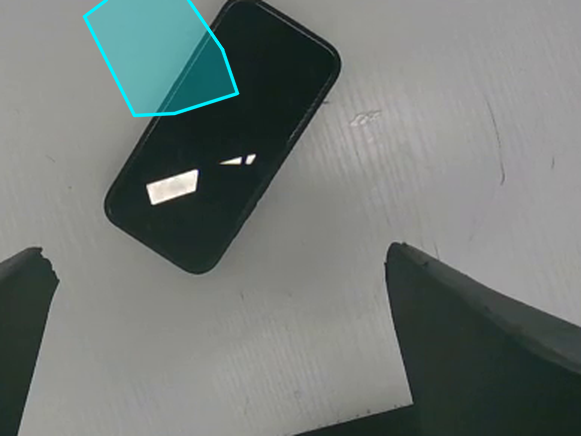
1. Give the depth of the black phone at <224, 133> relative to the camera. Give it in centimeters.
About 32 cm from the camera.
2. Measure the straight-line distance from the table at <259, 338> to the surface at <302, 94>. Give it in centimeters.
About 14 cm, straight-line.
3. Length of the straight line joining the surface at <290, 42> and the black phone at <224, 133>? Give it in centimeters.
6 cm or so.
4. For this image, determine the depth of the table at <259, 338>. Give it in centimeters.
Depth: 35 cm.
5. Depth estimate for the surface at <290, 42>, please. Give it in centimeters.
That's 32 cm.
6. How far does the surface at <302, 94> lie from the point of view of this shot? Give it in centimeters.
Roughly 32 cm.
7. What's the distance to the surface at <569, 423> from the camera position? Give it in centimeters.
Around 8 cm.
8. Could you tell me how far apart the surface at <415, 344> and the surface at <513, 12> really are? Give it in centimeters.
Looks like 26 cm.
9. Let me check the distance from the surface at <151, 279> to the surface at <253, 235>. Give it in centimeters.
Roughly 7 cm.
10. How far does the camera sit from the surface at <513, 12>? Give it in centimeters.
The depth is 33 cm.
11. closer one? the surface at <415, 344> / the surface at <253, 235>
Should be the surface at <415, 344>.
